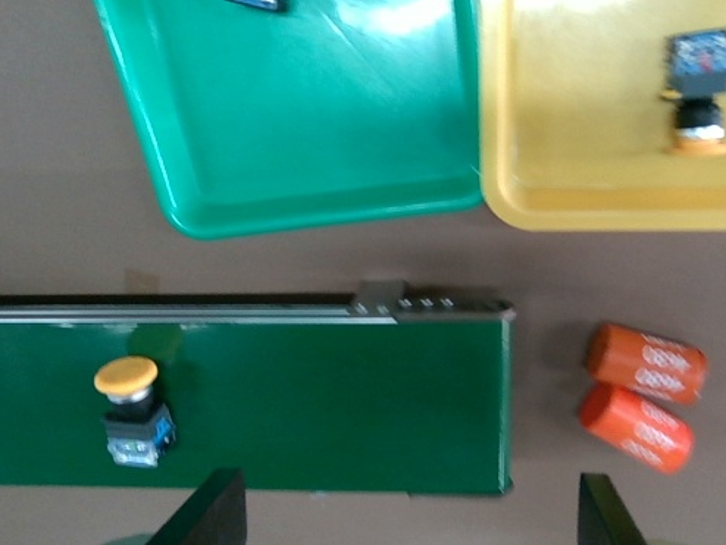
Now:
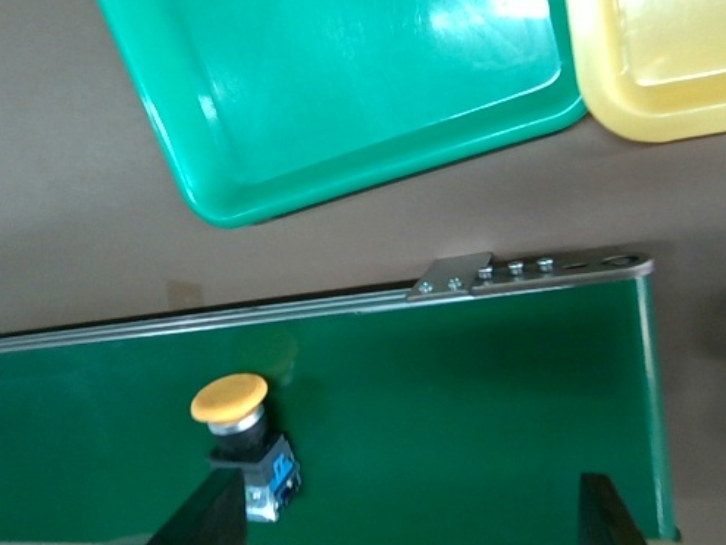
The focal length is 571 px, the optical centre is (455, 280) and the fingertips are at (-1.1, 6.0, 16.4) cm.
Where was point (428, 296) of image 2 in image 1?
[363, 316]
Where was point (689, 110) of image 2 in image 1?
[551, 213]
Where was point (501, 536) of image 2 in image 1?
[386, 482]
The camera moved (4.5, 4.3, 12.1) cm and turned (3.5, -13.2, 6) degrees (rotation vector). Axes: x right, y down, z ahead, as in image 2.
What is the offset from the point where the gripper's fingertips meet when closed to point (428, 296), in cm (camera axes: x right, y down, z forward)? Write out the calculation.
Same point in image 1: (363, 316)
Lens distortion: small
Corrected for the turn = (363, 316) rotated by (-3.5, 13.2, -6) degrees = (501, 353)
Disparity in x = 501 − 428 = 73 px
Pixels from centre = 501 − 455 = 46 px
Depth = (focal length × move right − pixels from centre × move ahead) / disparity = (571 × 4.5 − 46 × 12.1) / 73 = (2569.5 − 556.6) / 73 = 2012.9 / 73 = 27.6 cm
Right of the camera = (x − centre x) × depth / focal length = (428 − 455) × 27.6 / 571 = -1.3 cm
Down from the camera = (y − centre y) × depth / focal length = (296 − 280) × 27.6 / 571 = 0.8 cm
From the fingertips = (right, down, depth) − fingertips = (-1.3, 0.8, 27.6) − (-1.1, 6.0, 16.4) = (-0.2, -5.2, 11.2) cm
Between the fingers? no
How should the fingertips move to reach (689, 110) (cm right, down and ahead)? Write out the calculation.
Same point in image 1: (551, 213)
Lens distortion: small
Corrected for the turn = (551, 213) rotated by (-3.5, 13.2, -6) degrees = (687, 227)
Disparity in y = 227 − 110 = 117 px
Pixels from centre = 227 − 280 = -53 px
Depth = (focal length × move down − pixels from centre × move ahead) / disparity = (571 × 4.3 − (-53) × 12.1) / 117 = (2455.3 − (-641.3)) / 117 = 3096.6 / 117 = 26.5 cm
Right of the camera = (x − centre x) × depth / focal length = (689 − 455) × 26.5 / 571 = 10.9 cm
Down from the camera = (y − centre y) × depth / focal length = (110 − 280) × 26.5 / 571 = -7.9 cm
From the fingertips = (right, down, depth) − fingertips = (10.9, -7.9, 26.5) − (-1.1, 6.0, 16.4) = (12.0, -13.9, 10.1) cm
Between the fingers? no
